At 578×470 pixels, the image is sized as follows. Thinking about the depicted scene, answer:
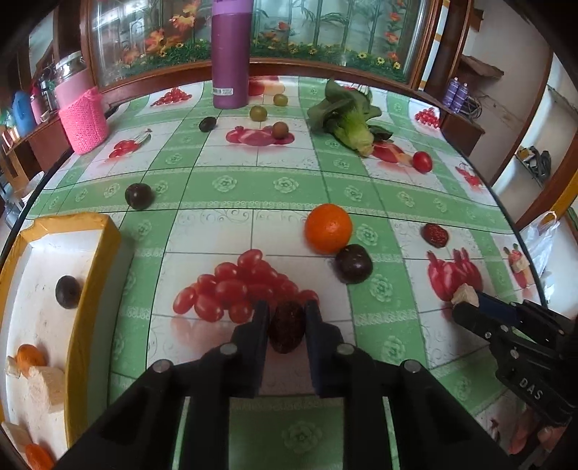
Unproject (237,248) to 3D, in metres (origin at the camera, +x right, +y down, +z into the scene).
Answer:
(-0.035, 0.000, 0.160)

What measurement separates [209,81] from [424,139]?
1.484 feet

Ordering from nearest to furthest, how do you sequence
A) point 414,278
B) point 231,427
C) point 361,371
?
point 361,371 → point 231,427 → point 414,278

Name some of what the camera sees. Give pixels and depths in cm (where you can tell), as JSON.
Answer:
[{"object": "dark plum", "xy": [353, 263], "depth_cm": 14.0}, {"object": "pink knitted jar", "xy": [84, 119]}, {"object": "purple bottle", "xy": [231, 54]}, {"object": "tomato", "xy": [422, 162], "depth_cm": 24.7}, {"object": "yellow-rimmed tray", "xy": [90, 231]}, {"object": "wrinkled red fruit", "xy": [435, 235], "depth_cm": 17.5}]

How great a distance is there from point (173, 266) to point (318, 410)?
0.14 metres

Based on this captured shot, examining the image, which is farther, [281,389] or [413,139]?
[413,139]

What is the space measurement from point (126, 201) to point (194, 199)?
69 millimetres

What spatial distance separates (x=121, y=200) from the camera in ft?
0.58

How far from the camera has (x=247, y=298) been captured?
0.14 meters

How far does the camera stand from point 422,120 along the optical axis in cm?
37.6

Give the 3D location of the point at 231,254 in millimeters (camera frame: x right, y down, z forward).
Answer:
(-39, 4, 157)

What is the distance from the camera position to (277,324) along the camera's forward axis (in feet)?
0.36

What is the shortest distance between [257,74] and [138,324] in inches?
43.43

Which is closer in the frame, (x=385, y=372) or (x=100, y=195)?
(x=385, y=372)

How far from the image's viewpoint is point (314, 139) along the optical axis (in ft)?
0.87

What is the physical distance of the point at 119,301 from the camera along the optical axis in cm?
12.3

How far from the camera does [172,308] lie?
0.13m

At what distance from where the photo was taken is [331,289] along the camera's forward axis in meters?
0.15
